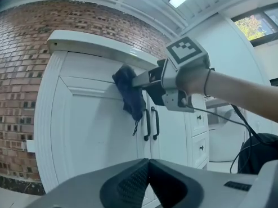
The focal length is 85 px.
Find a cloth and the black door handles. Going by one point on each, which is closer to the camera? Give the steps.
Cloth: at (127, 94), depth ≈ 22.3 cm
Black door handles: at (149, 125), depth ≈ 28.9 cm
Compare the depths: 22.3 < 28.9
Closer to the camera: cloth
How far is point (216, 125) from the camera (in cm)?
89.2
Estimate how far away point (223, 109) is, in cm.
116.0
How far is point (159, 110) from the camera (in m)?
0.355
